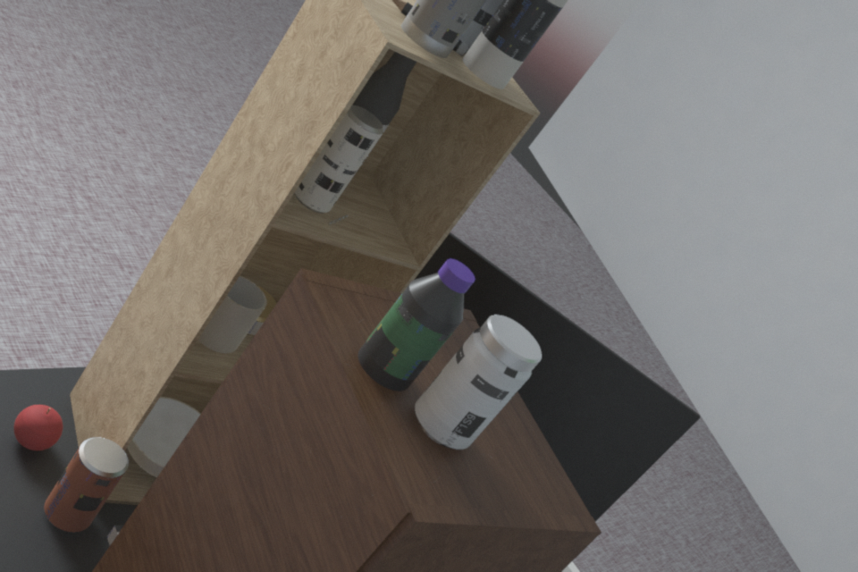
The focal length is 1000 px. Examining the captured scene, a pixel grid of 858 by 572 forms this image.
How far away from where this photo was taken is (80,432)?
1447 millimetres

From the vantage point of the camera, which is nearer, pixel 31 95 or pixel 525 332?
pixel 525 332

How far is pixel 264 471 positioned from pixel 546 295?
4.280 meters

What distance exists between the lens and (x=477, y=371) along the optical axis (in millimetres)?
845

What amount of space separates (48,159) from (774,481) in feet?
11.329

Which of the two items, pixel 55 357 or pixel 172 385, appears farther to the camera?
pixel 55 357

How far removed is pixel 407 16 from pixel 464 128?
20.9cm

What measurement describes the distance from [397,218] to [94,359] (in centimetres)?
50.0

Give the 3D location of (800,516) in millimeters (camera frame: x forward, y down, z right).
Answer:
(4536, 1041, 1680)

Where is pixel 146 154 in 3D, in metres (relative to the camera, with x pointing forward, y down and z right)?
(3.881, -0.510, -1.095)

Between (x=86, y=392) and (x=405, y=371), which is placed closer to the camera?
(x=405, y=371)

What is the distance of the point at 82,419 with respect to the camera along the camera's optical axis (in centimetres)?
145.2

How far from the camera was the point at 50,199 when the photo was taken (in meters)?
3.299

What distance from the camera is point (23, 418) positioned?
1.361 metres

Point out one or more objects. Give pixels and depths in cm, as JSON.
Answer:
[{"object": "can", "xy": [340, 160], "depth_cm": 120.6}, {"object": "jar", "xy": [477, 382], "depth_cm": 84.8}]

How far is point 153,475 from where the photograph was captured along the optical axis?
1445mm

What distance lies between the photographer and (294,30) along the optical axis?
1216mm

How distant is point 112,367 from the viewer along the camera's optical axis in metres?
1.412
